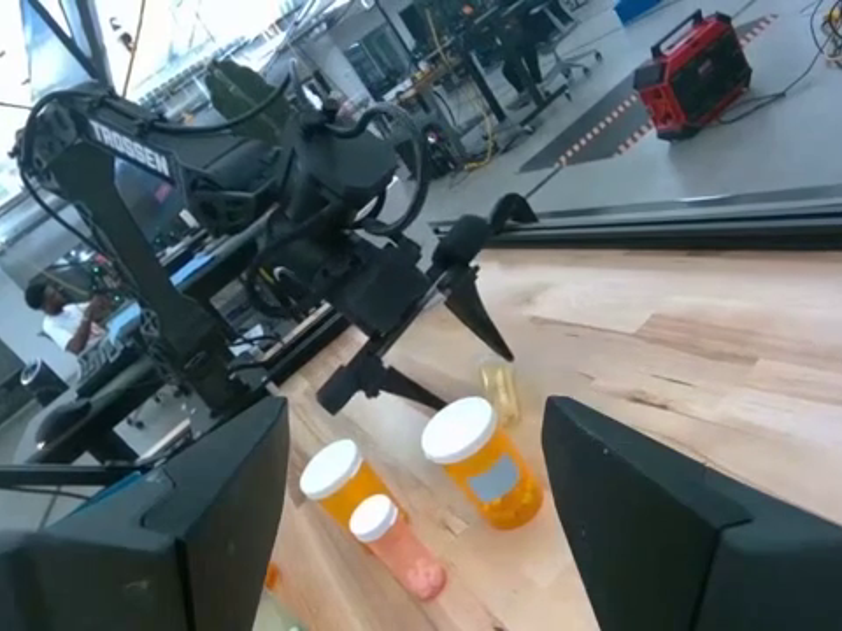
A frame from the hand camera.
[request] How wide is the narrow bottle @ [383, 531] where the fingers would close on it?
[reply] Maybe 2.3 centimetres.
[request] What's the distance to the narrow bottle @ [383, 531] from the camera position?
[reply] 29.8 centimetres, roughly.
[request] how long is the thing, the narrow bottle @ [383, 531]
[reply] 6.8 centimetres end to end.
